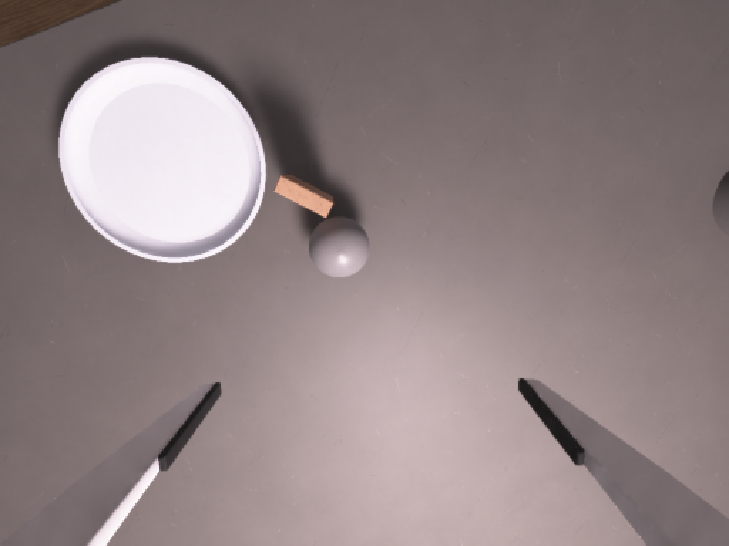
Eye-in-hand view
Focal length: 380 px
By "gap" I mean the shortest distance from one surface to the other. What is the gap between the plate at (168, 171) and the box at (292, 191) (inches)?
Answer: 0.7 in
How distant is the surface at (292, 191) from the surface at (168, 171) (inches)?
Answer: 5.8 in
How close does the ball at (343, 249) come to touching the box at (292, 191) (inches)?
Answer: 0.3 in
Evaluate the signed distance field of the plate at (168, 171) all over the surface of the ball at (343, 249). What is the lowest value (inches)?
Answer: 2.1 in
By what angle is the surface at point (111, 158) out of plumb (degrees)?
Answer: 90°
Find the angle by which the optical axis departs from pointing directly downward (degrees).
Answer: 15°
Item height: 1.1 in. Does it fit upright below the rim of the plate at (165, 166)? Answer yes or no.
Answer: No
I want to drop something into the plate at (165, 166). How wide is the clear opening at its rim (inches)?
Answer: 6.5 in
